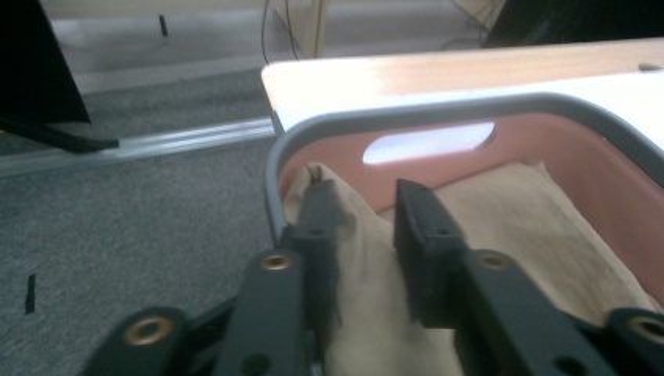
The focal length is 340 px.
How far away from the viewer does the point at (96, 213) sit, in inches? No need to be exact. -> 36 inches.
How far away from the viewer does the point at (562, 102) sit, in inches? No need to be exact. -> 7 inches.
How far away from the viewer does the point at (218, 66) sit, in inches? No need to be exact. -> 54 inches.
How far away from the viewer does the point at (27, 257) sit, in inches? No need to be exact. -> 32 inches.
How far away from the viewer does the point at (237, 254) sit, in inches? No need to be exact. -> 36 inches.
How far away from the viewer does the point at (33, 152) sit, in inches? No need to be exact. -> 38 inches.
